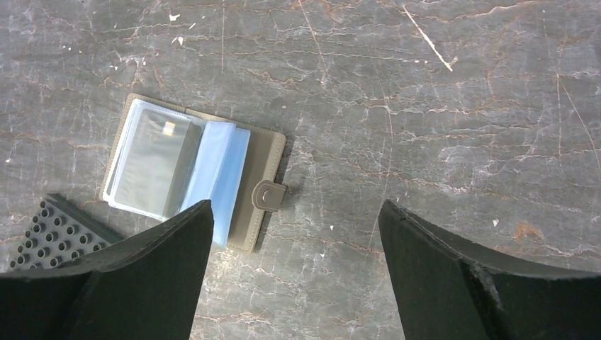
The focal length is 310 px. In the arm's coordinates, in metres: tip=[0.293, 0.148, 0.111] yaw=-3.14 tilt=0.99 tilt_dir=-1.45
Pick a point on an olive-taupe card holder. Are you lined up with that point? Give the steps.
Olive-taupe card holder: pixel (259, 197)
Spot straight below the gripper: (319, 203)
Error right in the picture ≈ -0.043 m
Error up in the picture ≈ 0.004 m
Picture right, in the arm's axes = (cos(yaw), sin(yaw)) = (cos(-3.14), sin(-3.14)) = (-1.000, -0.002)
Picture up, in the arm's axes = (-sin(yaw), cos(yaw)) = (0.002, -1.000)
Move = error right · picture right + error up · picture up = -0.043 · (-1.000, -0.002) + 0.004 · (0.002, -1.000) = (0.043, -0.004) m
Target = tip + move = (0.293, 0.148) + (0.043, -0.004) = (0.336, 0.144) m
Distance to move = √(0.043² + (-0.004)²) = 0.043 m
Lined up (within 0.02 m)? 0.043 ≥ 0.02, so no
